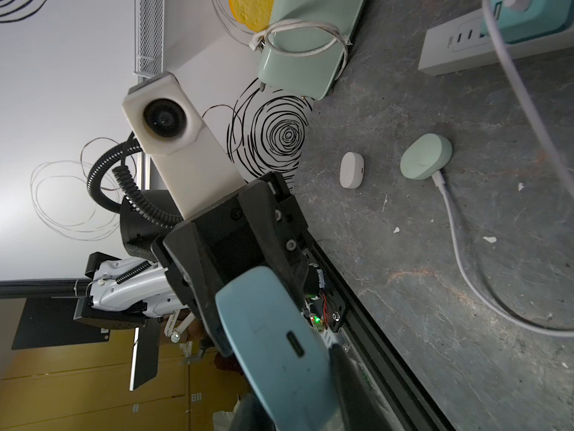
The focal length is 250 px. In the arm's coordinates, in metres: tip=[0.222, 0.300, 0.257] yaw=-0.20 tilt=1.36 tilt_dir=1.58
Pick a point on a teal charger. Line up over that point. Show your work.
Teal charger: pixel (549, 16)
Going straight down, the gripper lands at: (281, 350)
Gap right in the image ~ 0.197 m
Gap up in the image ~ 0.209 m
Image right, in the arm's axes = (cos(yaw), sin(yaw)) = (cos(-0.20), sin(-0.20)) = (0.980, -0.199)
Image up, in the arm's axes = (-sin(yaw), cos(yaw)) = (0.199, 0.980)
Move = gap right * image right + gap up * image up = 0.197 * (0.980, -0.199) + 0.209 * (0.199, 0.980) = (0.235, 0.166) m
Target = tip + move = (0.222, 0.300) + (0.235, 0.166) = (0.457, 0.466) m
Length of the move = sqrt(0.235**2 + 0.166**2) = 0.288 m
Lined up before the move (within 0.02 m)? 0.288 >= 0.02, so no
